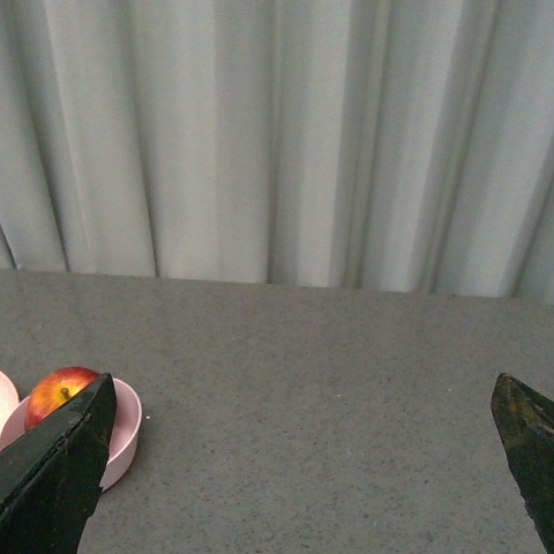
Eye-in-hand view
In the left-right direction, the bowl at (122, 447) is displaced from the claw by 12.1 cm to the left.
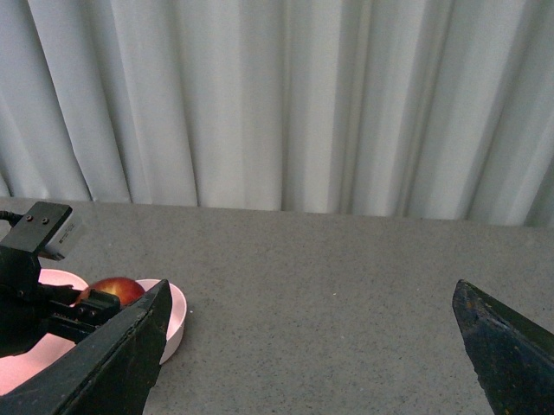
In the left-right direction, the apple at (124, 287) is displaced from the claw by 17.3 cm to the left.
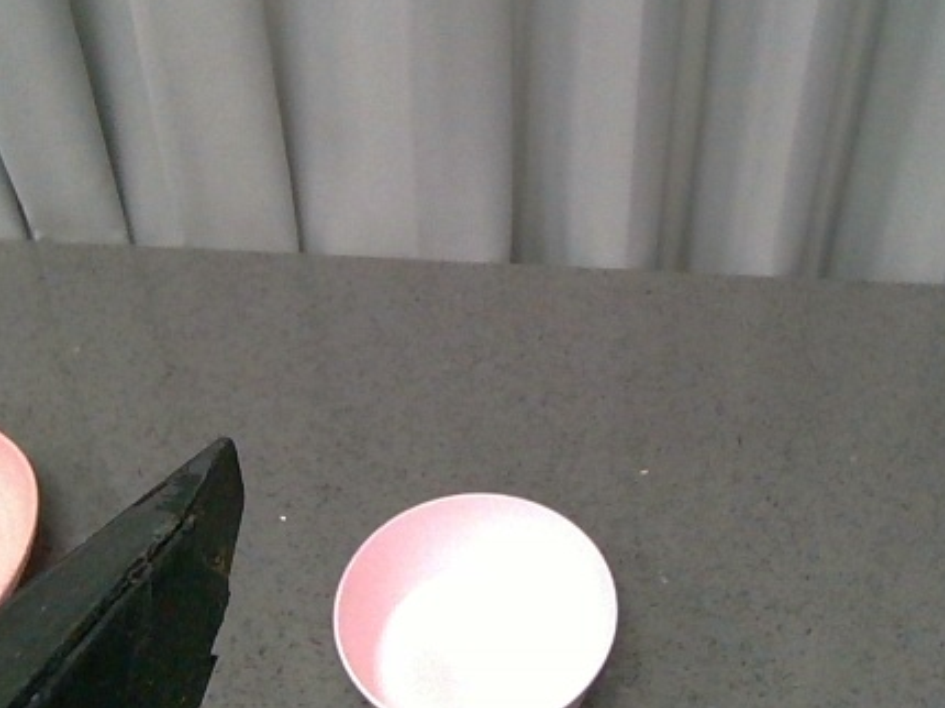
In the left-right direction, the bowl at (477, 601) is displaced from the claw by 2.5 cm to the left.
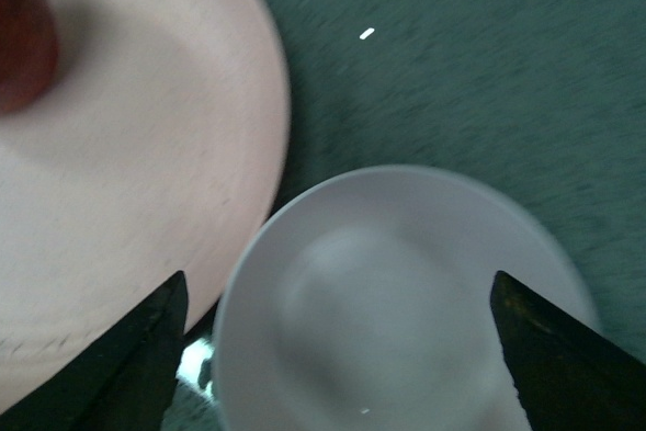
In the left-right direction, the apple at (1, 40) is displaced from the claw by 12.1 cm to the left.
